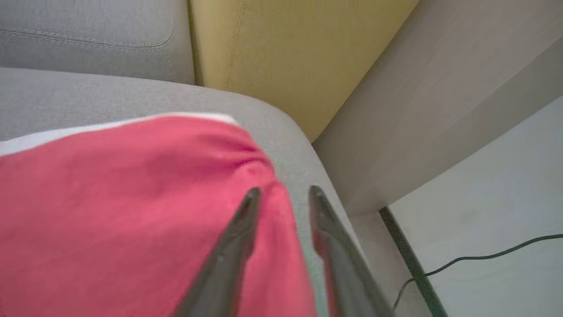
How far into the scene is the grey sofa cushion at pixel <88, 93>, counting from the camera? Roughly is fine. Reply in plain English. 8 inches.
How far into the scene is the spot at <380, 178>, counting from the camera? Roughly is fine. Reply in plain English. 19 inches.
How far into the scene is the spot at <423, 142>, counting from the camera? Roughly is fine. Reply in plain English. 15 inches.
